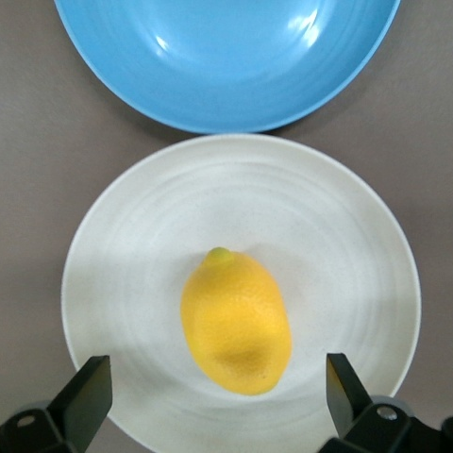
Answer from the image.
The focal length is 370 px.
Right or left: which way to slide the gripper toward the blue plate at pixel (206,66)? left
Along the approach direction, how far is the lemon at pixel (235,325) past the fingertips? 33 mm
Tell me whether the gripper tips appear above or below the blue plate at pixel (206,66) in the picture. below
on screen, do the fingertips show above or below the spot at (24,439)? above
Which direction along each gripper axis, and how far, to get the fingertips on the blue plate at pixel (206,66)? left by 11 mm, up by 151 mm and forward by 77 mm
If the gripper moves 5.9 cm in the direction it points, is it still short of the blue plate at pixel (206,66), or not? yes
